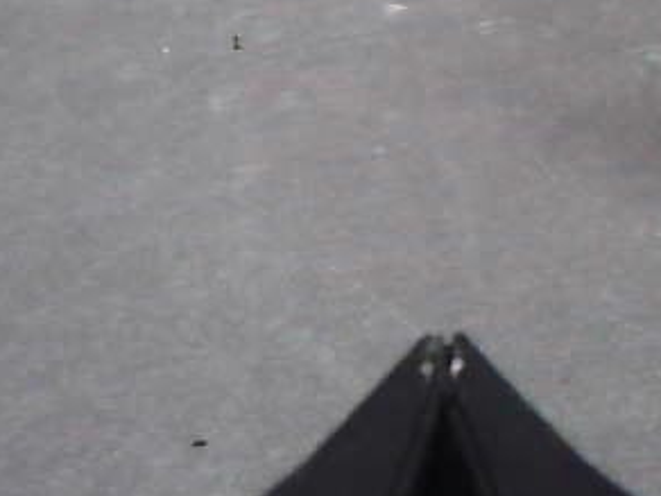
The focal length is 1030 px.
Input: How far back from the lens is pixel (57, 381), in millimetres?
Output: 319 mm
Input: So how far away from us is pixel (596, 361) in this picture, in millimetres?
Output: 285 mm
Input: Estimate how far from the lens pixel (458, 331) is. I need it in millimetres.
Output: 304 mm
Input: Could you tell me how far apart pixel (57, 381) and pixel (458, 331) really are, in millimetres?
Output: 119 mm
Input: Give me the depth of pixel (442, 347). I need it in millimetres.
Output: 127 mm
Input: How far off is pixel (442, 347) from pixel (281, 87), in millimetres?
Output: 323 mm
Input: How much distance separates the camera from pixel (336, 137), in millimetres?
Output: 400 mm
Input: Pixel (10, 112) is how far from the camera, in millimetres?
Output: 458 mm
